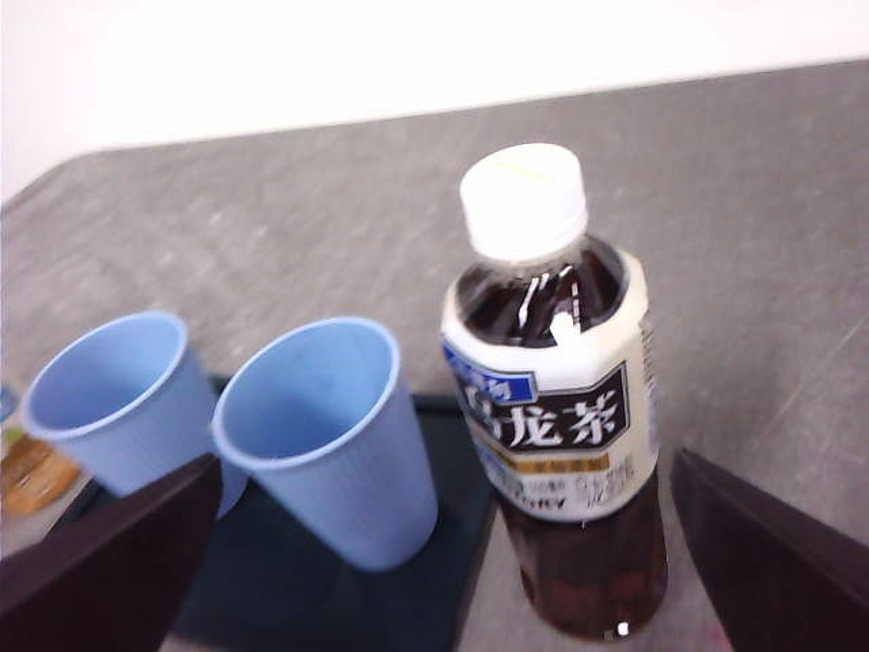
<question>in the image, relative to the bottle, is the tray at (269,590) left or right?</question>
<answer>left</answer>
<question>With the bottle as the destination, does the tray at (269,590) travel closer to the camera or farther from the camera?</question>
<answer>closer</answer>
<question>Looking at the picture, are the fingertips to the right or to the left of the white cap at (523,196)?</question>
<answer>left</answer>
<question>After a forward step of 0.094 m, would the gripper's fingertips sit beyond the white cap at (523,196)?</question>
<answer>yes</answer>
<question>Should the gripper move down or up in the image to line up with the white cap at (523,196)?</question>
<answer>up</answer>
